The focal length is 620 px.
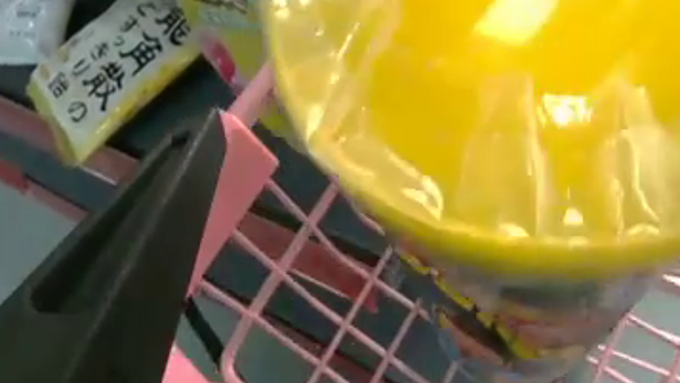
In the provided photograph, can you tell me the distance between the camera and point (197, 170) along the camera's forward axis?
109 mm

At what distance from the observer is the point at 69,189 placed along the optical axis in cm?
107.9

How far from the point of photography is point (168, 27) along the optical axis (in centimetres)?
51.3

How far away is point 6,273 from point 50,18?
70.3 cm

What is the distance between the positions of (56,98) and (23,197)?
2.416 feet

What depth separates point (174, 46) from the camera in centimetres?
50.0

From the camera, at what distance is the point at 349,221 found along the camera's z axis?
412mm

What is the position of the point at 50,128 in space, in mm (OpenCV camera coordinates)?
(-226, -51, 517)

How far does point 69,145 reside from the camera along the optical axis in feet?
1.635

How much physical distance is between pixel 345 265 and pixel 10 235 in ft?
3.148

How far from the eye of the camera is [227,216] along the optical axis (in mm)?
191

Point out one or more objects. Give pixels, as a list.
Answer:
- yellow lid [568, 20]

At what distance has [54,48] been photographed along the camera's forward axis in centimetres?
58.5

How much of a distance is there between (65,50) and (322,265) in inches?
11.84

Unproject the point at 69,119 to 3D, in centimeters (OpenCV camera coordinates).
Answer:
(-20.7, -5.7, 50.6)
